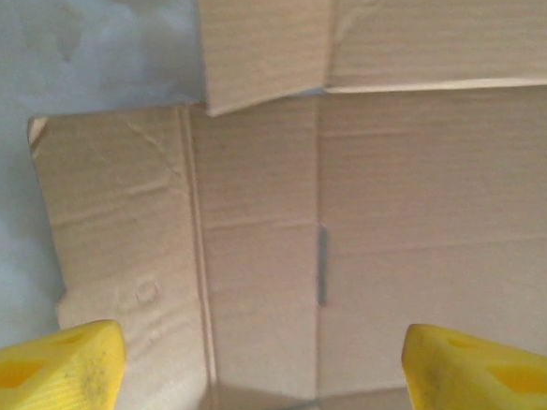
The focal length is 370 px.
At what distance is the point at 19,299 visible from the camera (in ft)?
0.425

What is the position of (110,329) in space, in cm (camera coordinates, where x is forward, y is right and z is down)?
(8.5, -3.9, 3.0)

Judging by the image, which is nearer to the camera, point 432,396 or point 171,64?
point 432,396

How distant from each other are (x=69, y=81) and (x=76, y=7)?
0.095 ft

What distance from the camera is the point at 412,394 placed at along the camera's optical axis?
91 mm

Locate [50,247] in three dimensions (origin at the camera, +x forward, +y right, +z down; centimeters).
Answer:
(13.5, -8.4, 1.6)

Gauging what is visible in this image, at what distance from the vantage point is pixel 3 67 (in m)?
0.126

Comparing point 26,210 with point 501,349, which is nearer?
point 501,349

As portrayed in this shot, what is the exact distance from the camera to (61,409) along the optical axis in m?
0.066

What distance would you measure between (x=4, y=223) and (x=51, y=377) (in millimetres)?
89

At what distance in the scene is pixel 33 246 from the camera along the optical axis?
0.433 feet

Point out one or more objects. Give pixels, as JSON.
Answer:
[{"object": "short slit", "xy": [321, 265]}]

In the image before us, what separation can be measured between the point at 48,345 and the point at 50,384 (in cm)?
1.5

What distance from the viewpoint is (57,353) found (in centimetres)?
7.1

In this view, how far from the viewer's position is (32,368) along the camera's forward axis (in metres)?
0.069

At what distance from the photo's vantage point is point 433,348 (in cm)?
8.0

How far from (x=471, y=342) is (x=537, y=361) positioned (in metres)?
0.012

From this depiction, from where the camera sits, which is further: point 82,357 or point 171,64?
point 171,64
